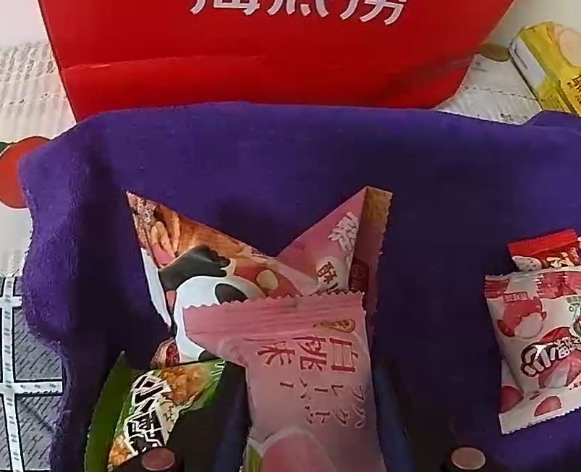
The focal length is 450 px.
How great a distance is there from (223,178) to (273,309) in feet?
0.34

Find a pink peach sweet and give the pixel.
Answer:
(312, 433)

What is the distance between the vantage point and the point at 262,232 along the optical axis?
208 millimetres

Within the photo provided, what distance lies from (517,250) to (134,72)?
216 millimetres

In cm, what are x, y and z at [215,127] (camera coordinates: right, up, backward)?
(-3.4, 5.0, -19.9)

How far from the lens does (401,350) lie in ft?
0.63

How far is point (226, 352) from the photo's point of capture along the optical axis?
0.11m

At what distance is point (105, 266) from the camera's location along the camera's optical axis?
0.17 meters

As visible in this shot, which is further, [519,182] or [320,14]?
[519,182]

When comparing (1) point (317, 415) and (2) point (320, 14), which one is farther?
(2) point (320, 14)

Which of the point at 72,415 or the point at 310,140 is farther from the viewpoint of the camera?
the point at 310,140

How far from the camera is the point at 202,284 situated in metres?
0.13

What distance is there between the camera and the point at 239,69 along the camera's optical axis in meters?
0.21

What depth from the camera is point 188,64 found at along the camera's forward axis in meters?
0.20

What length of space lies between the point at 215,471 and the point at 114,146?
15.6 cm

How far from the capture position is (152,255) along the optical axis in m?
0.14

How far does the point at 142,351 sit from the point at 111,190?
7.2 centimetres

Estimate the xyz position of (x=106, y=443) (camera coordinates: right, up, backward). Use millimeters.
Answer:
(-62, -67, -127)
